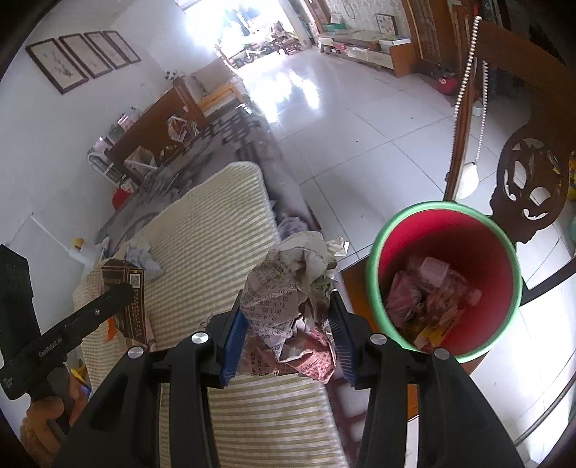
I want the one farther from the camera, the crumpled newspaper wad near (292, 288) or the surface at (130, 205). -> surface at (130, 205)
how far behind the surface at (281, 176), depth-wise, is the surface at (410, 190) in cm? Number only. -> 69.1
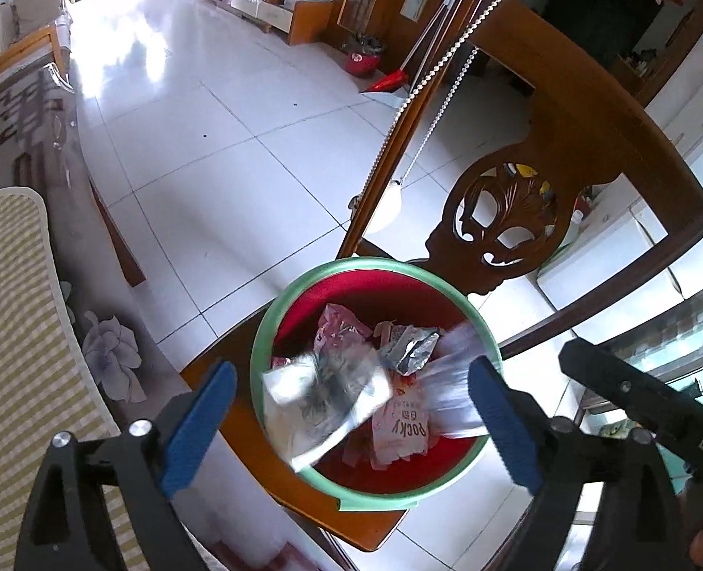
I want the one farther from the camera, the surface at (520, 94) or the surface at (213, 397). -> surface at (520, 94)
how far behind the surface at (439, 392), depth-wise, is the surface at (182, 127) in cm? Number only. -> 87.8
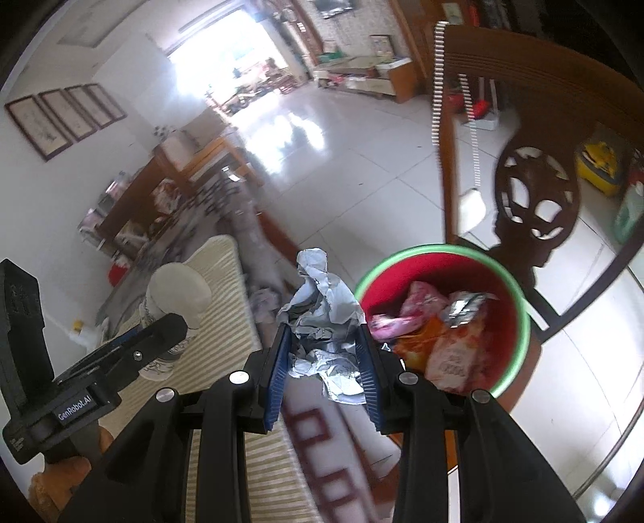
I want the one farther from the camera, the surface at (292, 107) or the surface at (332, 192). -> surface at (292, 107)
how far behind the surface at (446, 386), depth-wise, is the surface at (122, 219) in cm? Number only. -> 40.2
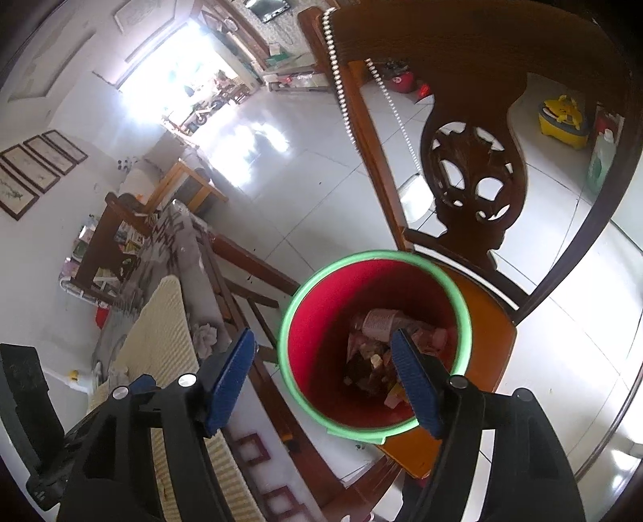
I want the one farther from the camera, the orange-brown seat near (490, 337) or the tiled floor near (281, 169). -> tiled floor
how far behind the tissue near (205, 337), depth-wise, is the surface at (153, 94) in cm? Number only. -> 270.2
